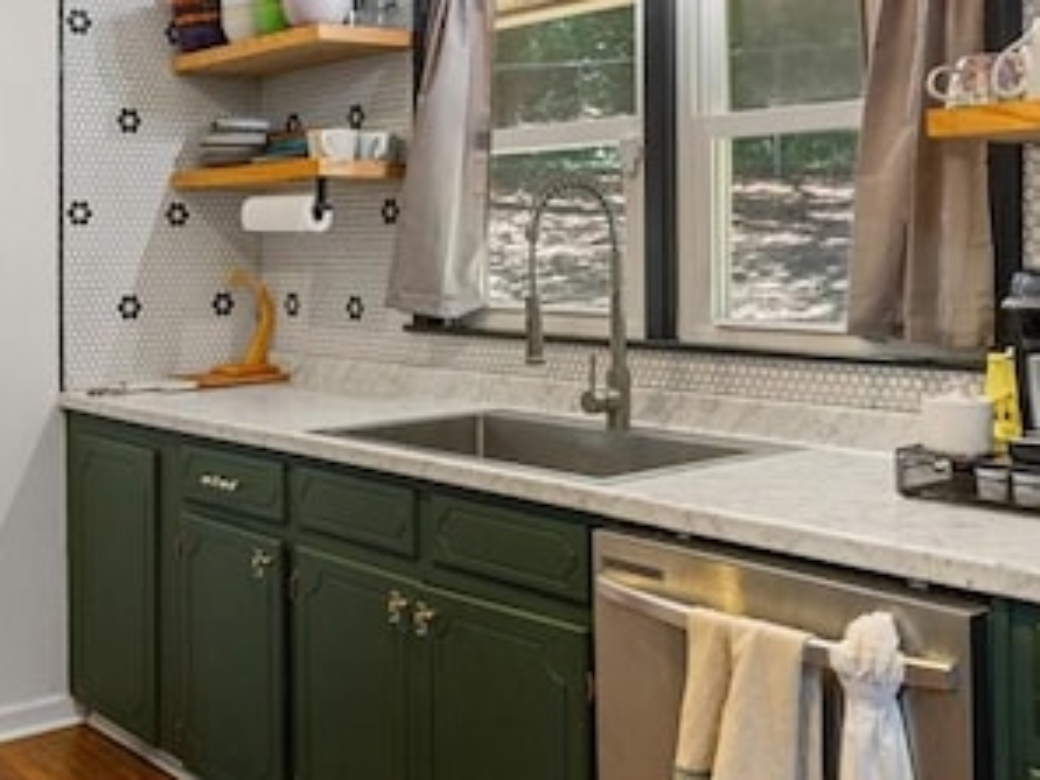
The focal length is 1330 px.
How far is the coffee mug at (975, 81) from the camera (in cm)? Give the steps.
Endpoints: (925, 88), (1022, 72)
True size ≈ 15.4 cm
Apparent size = √((1022 - 925)² + (88 - 72)²) = 98 px
Distance from the camera = focal length × true size / apparent size = 1330 × 15.4 / 98 = 209.0 cm
